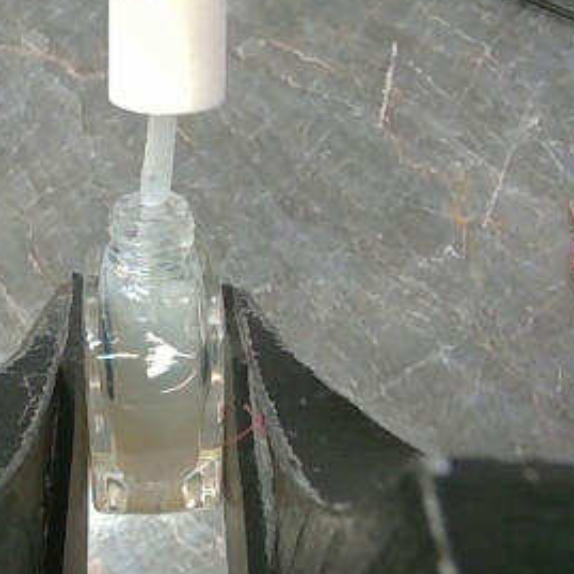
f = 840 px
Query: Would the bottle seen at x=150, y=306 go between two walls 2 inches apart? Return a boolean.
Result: true
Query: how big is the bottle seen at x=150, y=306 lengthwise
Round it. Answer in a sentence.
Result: In real life, the bottle seen at x=150, y=306 is about 2 inches long.
